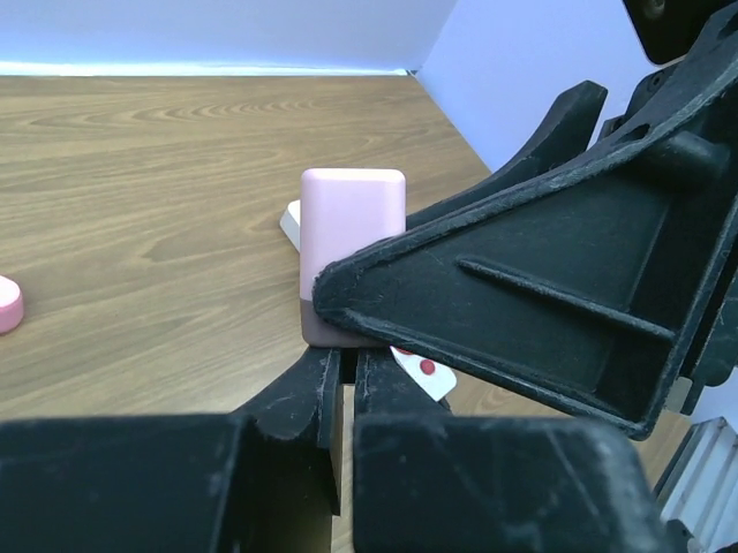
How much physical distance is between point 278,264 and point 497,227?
37.3 centimetres

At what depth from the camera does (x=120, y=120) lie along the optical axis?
0.466 m

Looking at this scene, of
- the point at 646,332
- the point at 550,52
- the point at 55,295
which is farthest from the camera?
the point at 550,52

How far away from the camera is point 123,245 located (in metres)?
0.395

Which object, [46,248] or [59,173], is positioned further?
[59,173]

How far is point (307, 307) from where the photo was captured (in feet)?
0.370

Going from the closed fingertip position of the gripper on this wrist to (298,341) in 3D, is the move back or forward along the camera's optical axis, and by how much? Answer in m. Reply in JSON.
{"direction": "forward", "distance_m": 0.272}

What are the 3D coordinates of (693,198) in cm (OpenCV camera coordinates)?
(7.3, -1.9, 10.2)

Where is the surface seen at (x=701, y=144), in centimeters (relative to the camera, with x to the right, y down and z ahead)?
(7.3, -3.1, 9.8)

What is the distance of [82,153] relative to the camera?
425mm

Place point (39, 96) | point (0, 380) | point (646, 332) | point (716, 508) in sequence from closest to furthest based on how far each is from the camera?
point (646, 332) → point (0, 380) → point (39, 96) → point (716, 508)

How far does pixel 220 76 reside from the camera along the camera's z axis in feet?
1.879

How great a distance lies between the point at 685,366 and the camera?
10.9 centimetres

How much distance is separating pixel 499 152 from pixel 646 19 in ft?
2.071

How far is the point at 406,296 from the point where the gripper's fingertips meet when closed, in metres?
0.046

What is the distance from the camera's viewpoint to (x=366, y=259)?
104 mm

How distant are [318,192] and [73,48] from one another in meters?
0.525

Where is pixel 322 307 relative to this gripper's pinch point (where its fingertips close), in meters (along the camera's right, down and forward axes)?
(-0.006, -0.011, -0.043)

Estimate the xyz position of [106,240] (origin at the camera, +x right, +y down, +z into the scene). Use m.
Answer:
(-0.232, -0.037, 0.391)

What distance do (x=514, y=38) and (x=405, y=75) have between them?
191 millimetres

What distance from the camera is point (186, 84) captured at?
537 mm

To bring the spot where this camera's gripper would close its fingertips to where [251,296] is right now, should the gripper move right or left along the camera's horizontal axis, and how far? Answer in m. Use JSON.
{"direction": "left", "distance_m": 0.107}

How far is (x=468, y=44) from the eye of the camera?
0.748 m

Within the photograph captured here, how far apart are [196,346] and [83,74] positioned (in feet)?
1.100

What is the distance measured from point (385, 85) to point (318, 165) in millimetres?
268

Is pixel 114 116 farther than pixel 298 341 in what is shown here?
Yes
